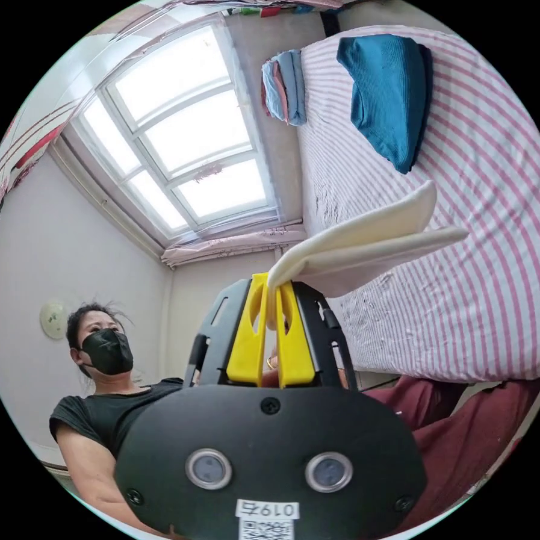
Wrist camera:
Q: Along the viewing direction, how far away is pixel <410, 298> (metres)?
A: 0.448 m
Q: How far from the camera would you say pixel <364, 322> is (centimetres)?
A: 96.1 cm
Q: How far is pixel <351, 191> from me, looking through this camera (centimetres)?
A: 77.0 cm
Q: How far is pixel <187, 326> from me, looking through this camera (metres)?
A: 2.579 m
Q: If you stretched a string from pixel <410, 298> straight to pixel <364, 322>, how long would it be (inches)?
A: 23.0 in
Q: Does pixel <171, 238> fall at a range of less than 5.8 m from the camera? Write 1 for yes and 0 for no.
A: 1
